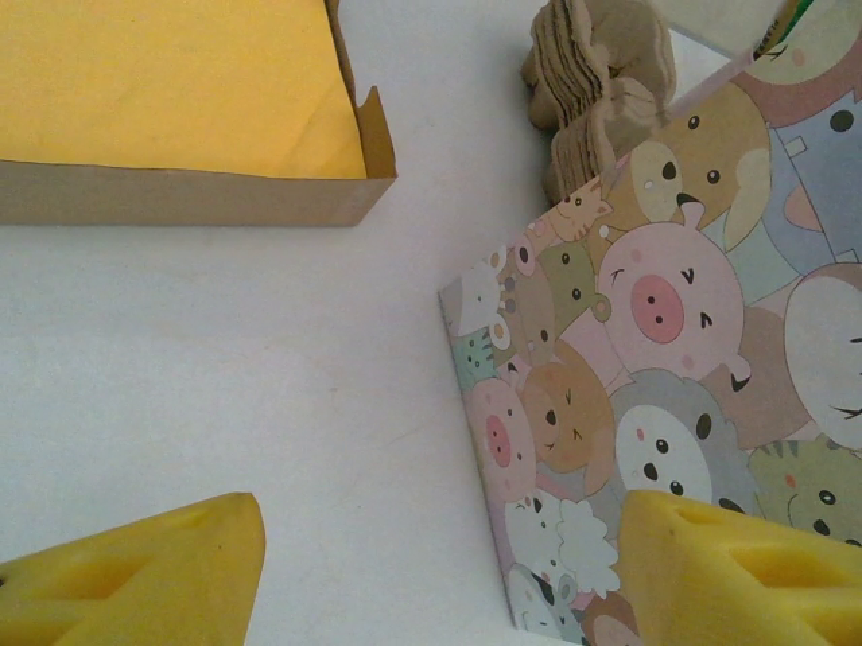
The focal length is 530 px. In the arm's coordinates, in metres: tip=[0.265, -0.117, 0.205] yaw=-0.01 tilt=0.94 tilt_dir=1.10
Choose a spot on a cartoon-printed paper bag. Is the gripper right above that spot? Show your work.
Cartoon-printed paper bag: at (674, 338)
Going straight down, the gripper lands at: (231, 523)
Error right in the picture ≈ 0.122 m
Error up in the picture ≈ 0.062 m
Picture right, in the arm's axes = (cos(yaw), sin(yaw)) = (cos(-0.01), sin(-0.01)) = (1.000, -0.010)
Picture up, in the arm's axes = (-sin(yaw), cos(yaw)) = (0.010, 1.000)
Move = error right × picture right + error up × picture up = 0.122 × (1.000, -0.010) + 0.062 × (0.010, 1.000) = (0.123, 0.061) m
New position = tip + move = (0.265, -0.117) + (0.123, 0.061) = (0.388, -0.056) m
Length of the move = √(0.123² + 0.061²) = 0.137 m
Lined up (within 0.02 m)? 0.137 ≥ 0.02, so no
